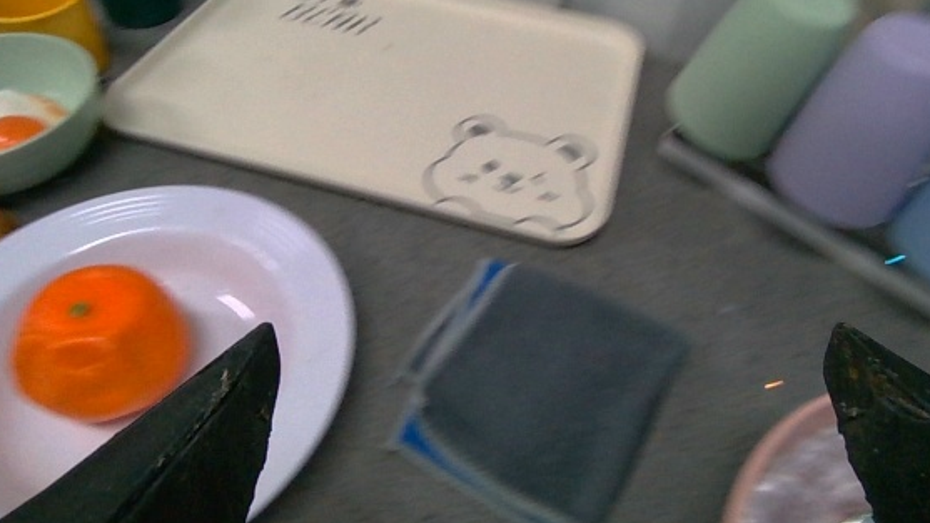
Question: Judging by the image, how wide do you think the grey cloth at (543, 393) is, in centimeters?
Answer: 13.1 cm

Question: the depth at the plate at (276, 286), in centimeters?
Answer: 38.3 cm

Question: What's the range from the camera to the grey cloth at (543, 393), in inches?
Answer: 13.6 in

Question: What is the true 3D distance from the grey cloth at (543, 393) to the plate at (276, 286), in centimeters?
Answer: 16.3 cm

